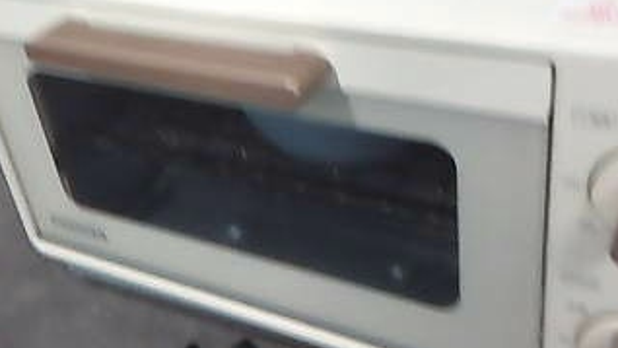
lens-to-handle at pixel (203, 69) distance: 13 in
